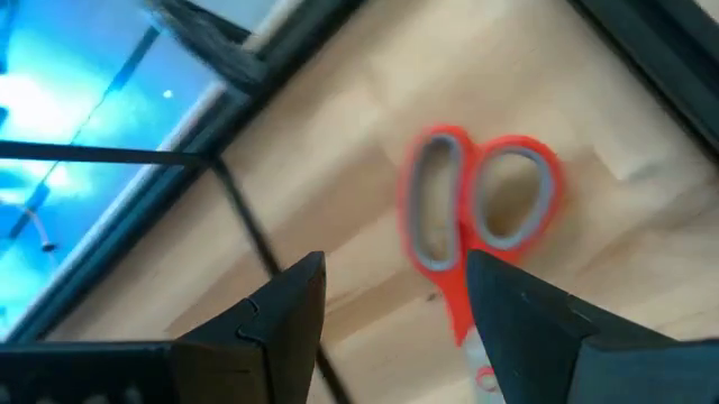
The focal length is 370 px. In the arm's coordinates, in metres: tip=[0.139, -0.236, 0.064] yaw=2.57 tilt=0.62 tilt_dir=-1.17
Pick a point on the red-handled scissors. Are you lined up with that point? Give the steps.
Red-handled scissors: at (478, 208)
Going straight down, the gripper lands at: (464, 240)
Error right in the picture ≈ 0.006 m
Error up in the picture ≈ 0.015 m
Picture right, in the arm's axes = (cos(yaw), sin(yaw)) = (cos(2.57), sin(2.57)) = (-0.841, 0.541)
Picture up, in the arm's axes = (-sin(yaw), cos(yaw)) = (-0.541, -0.841)
Move = error right × picture right + error up × picture up = 0.006 × (-0.841, 0.541) + 0.015 × (-0.541, -0.841) = (-0.013, -0.009) m
New position = tip + move = (0.139, -0.236) + (-0.013, -0.009) = (0.126, -0.245) m
Distance to move = √((-0.013)² + (-0.009)²) = 0.016 m
Lined up (within 0.02 m)? 0.016 < 0.02, so yes
